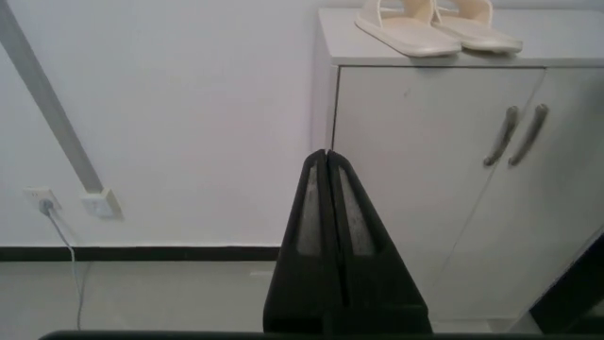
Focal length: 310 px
Along the camera's viewing axis, the spot at pixel (545,106) is 31.8 cm out.
Measured from the camera, the spot at pixel (503,154) sits behind the spot at pixel (385,83) by 6.5 cm.
The real-world distance between the spot at pixel (366,70) and the spot at pixel (232,148) is approximately 37.5 cm.
distance from the spot at pixel (385,83) to the spot at pixel (478,187) is roughly 20.3 cm
